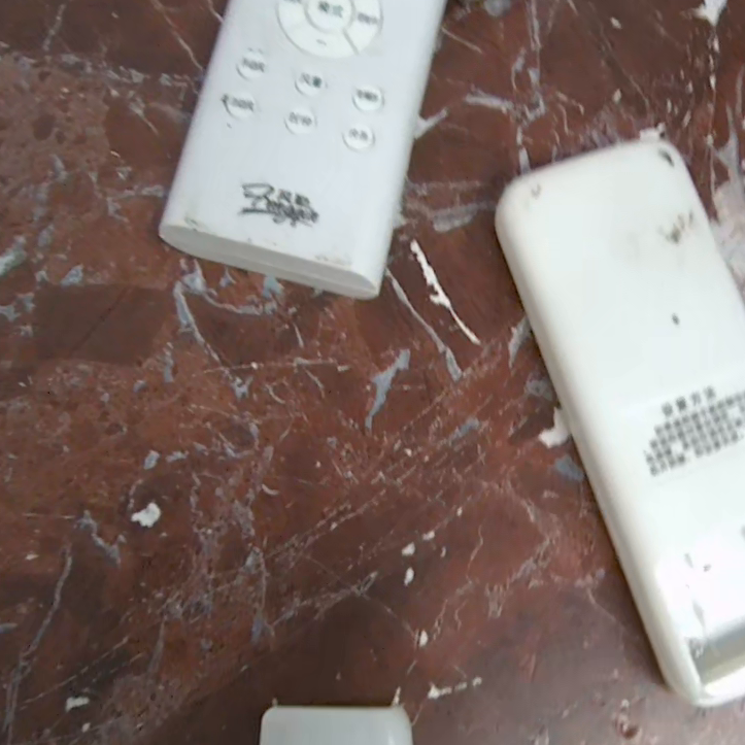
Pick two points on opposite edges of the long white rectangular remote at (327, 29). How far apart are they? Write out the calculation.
Physical size ≈ 5.4 cm
Endpoints: (226, 3), (431, 56)
Size in the image = √((431 - 226)² + (56 - 3)²) = 212 px
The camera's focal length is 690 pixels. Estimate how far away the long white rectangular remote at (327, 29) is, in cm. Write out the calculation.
Distance from the camera = focal length × physical size / size in the image = 690 × 5.4 / 212 = 17.6 cm
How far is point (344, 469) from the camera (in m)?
0.178
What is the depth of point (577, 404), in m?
0.173
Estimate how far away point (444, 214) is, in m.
0.195
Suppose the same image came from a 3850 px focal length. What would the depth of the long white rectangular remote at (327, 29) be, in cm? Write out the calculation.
Distance from the camera = focal length × physical size / size in the image = 3850 × 5.4 / 212 = 98.1 cm
